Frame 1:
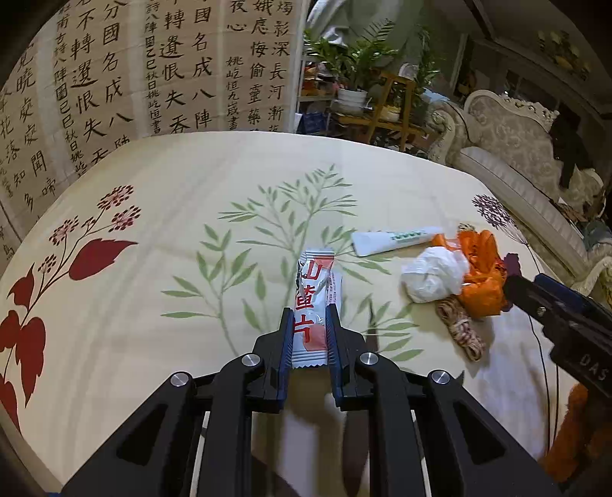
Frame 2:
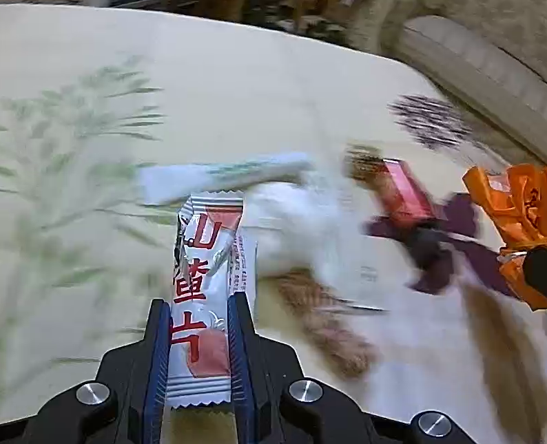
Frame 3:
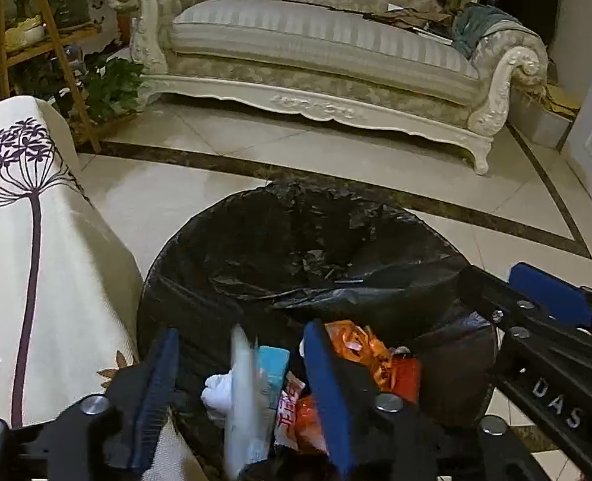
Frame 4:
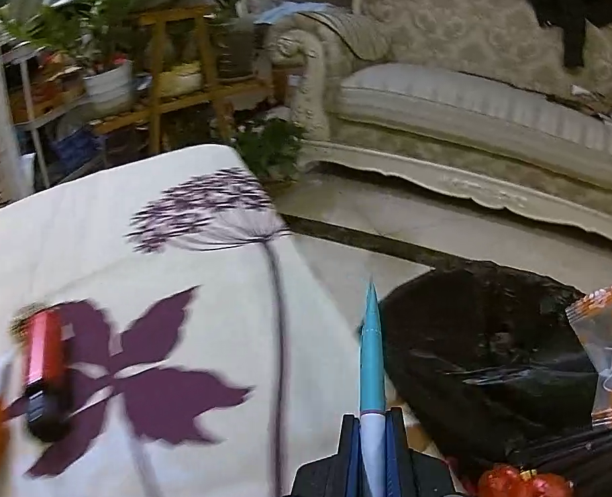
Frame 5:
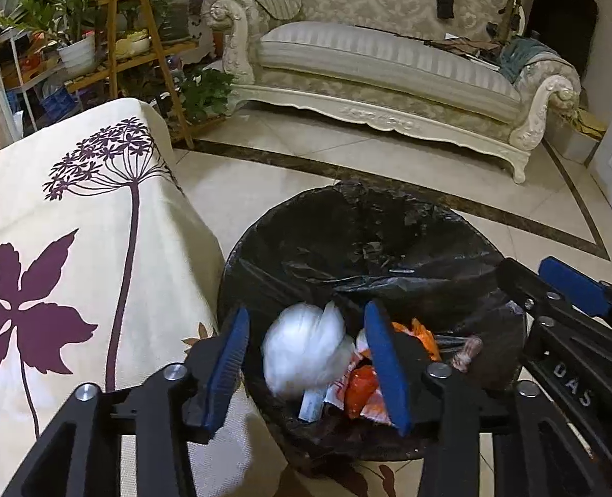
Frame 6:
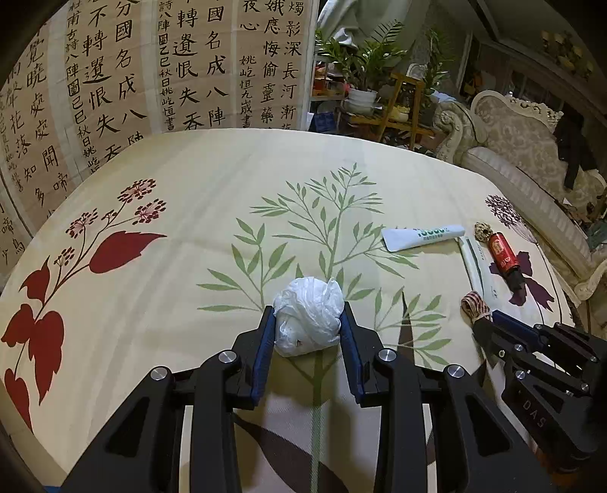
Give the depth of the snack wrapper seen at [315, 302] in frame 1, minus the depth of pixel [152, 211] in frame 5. -2.3 in.
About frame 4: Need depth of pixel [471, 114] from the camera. 50.2 in.
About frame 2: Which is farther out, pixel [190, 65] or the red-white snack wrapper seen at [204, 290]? Pixel [190, 65].
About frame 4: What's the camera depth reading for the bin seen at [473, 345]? 14.7 in.
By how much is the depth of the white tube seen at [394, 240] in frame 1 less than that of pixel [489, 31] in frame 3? 39.1 in.
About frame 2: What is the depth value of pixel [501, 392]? 7.3 in.
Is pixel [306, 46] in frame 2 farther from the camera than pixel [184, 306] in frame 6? Yes.
